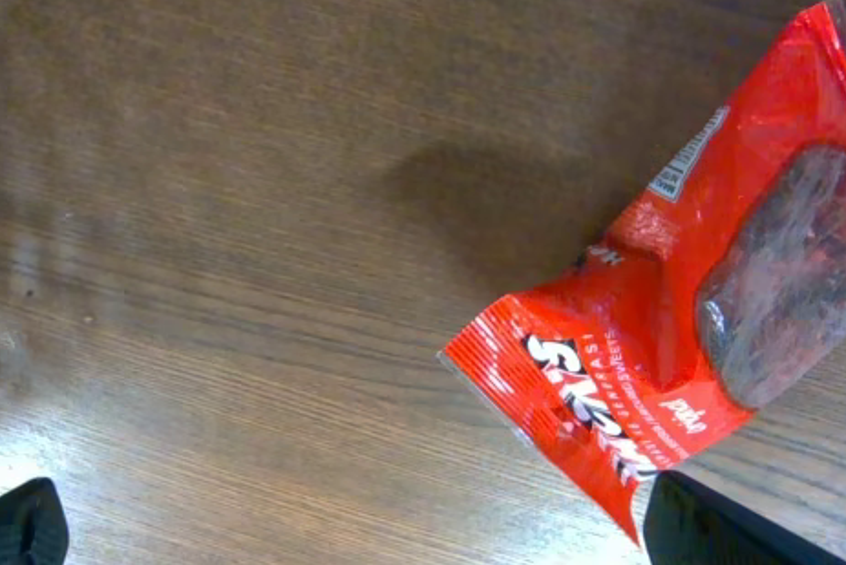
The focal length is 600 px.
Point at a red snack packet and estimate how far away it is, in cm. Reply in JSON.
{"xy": [627, 359], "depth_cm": 18.0}
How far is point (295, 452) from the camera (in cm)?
26.4
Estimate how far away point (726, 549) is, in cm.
7.6
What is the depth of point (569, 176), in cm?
22.4
